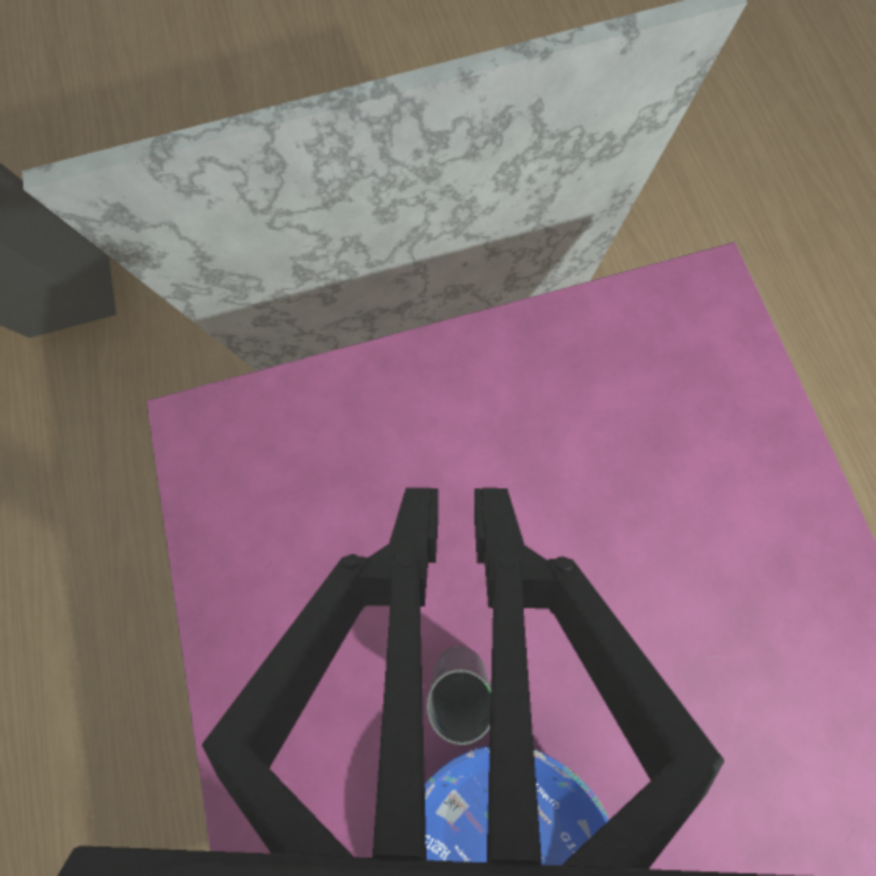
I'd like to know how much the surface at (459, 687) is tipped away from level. Roughly 0 deg
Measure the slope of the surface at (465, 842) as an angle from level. Roughly 0 deg
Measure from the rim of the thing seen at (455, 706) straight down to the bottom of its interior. Roughly 6.8 centimeters
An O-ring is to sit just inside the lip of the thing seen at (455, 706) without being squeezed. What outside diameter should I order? Roughly 4.8 centimeters
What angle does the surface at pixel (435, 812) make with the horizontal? Roughly 43 deg
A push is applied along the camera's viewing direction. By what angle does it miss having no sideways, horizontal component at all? Roughly 11 deg
